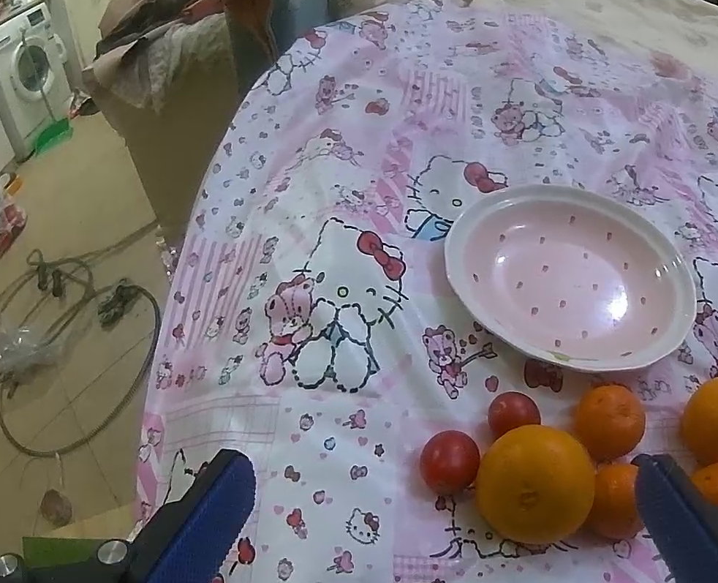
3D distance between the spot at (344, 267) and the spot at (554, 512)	0.20 m.
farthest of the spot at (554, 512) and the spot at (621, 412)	The spot at (621, 412).
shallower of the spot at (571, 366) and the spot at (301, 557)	The spot at (301, 557).
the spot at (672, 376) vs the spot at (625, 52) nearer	The spot at (672, 376).
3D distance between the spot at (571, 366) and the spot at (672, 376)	0.09 m.
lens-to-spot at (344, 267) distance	0.31 m.
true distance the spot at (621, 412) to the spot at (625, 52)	0.84 m.
